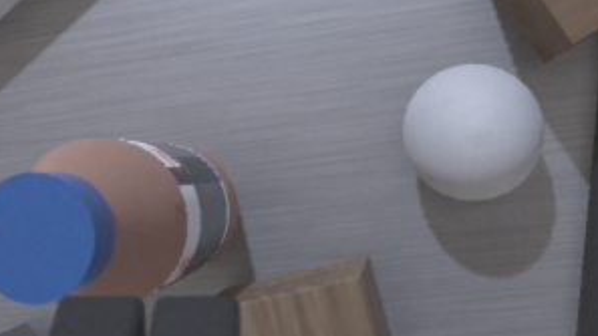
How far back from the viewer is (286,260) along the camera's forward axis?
28.5 cm

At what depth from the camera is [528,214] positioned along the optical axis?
274mm

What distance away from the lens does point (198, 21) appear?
288 mm

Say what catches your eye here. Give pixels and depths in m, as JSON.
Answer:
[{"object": "bottle", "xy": [103, 222], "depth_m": 0.181}, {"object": "ball", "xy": [474, 131], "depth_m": 0.234}]

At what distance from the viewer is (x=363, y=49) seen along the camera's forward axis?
28.1 centimetres

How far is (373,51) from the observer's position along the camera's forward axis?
0.280m

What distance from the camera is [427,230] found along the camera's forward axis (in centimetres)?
27.8

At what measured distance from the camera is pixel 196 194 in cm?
23.3

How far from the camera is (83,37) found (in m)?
0.294
